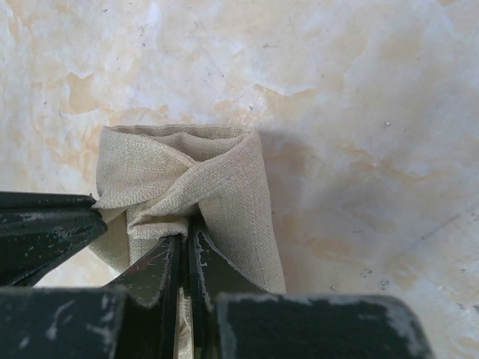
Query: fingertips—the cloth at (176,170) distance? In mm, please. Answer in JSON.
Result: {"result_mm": 36}
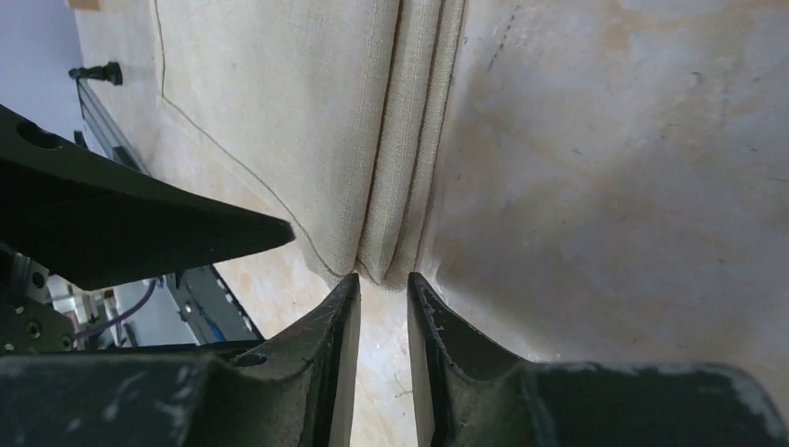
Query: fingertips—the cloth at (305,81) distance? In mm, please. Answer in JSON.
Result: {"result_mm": 92}
